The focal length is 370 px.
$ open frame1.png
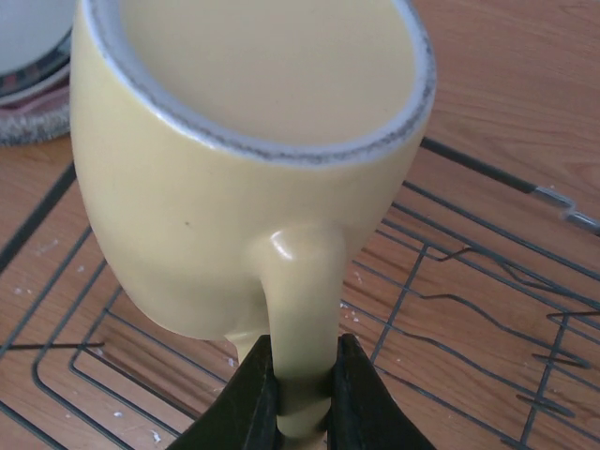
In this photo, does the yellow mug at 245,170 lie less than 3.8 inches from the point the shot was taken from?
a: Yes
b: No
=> a
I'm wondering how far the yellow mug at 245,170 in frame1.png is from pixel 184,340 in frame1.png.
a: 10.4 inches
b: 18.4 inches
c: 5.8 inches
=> a
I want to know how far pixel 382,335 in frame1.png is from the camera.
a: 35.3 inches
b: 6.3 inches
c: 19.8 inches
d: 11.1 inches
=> d
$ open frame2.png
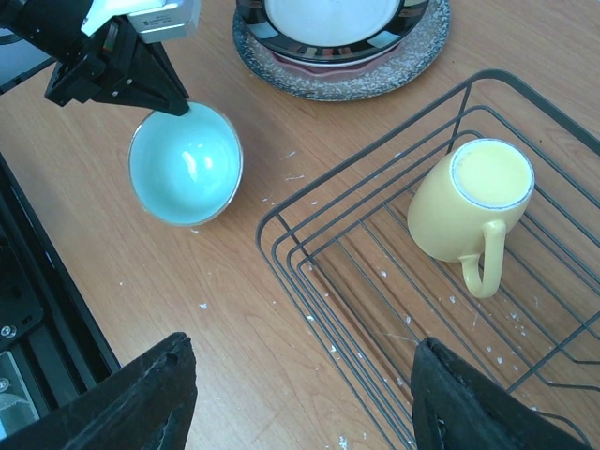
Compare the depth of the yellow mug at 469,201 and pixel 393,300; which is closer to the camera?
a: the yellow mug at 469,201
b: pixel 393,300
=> a
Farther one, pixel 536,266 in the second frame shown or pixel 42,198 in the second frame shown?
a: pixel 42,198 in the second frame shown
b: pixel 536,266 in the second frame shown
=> a
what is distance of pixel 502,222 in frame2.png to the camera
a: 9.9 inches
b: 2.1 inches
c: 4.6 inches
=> a
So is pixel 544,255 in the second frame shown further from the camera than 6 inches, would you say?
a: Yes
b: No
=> a
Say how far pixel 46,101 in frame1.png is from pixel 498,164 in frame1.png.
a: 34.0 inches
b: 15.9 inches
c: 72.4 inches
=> b
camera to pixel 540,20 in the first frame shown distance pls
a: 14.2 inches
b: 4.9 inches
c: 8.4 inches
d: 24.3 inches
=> a
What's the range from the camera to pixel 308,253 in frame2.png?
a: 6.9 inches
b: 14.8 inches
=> b
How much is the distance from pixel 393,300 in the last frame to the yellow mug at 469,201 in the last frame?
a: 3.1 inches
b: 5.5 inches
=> b
